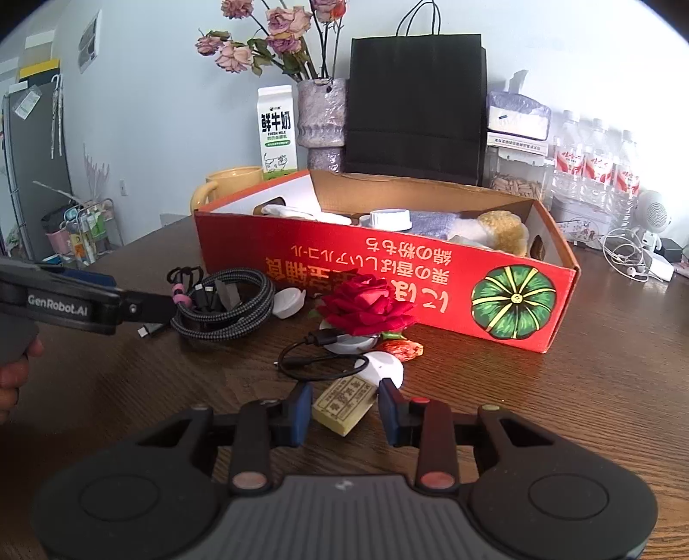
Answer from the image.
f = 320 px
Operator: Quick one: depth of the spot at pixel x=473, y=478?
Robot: 5.2 in
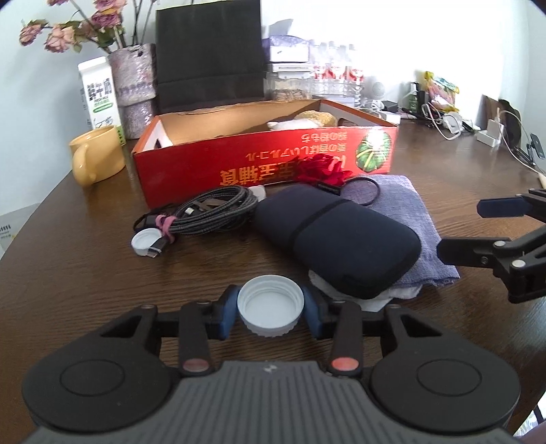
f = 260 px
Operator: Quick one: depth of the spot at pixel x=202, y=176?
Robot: 10.2 in
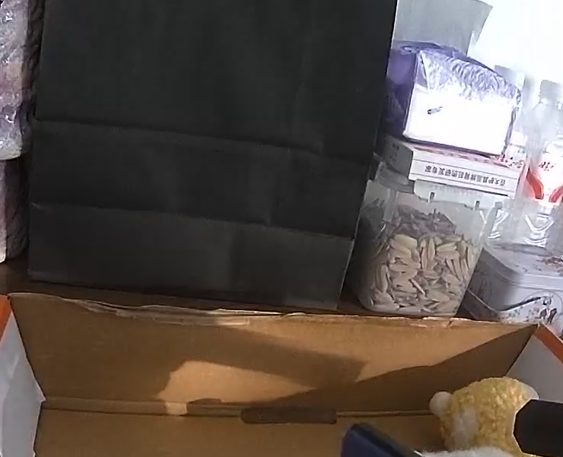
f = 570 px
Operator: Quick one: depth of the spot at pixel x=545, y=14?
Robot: 21.0 in
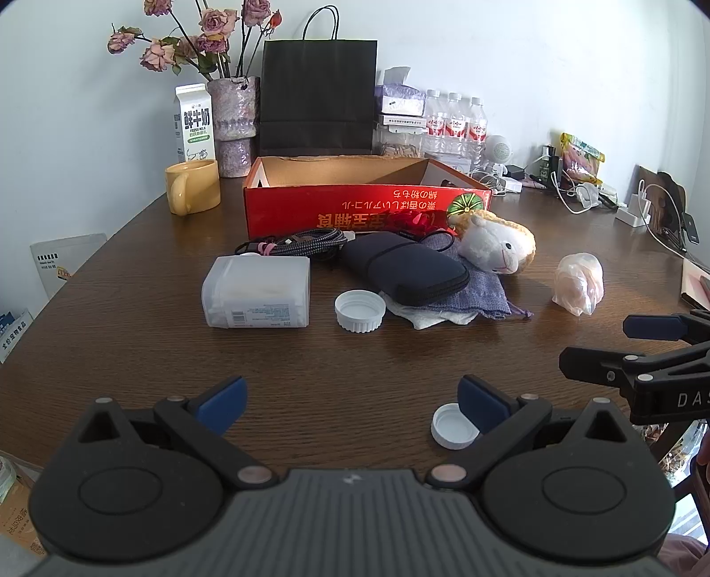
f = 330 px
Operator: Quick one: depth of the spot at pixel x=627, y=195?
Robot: 36.4 in
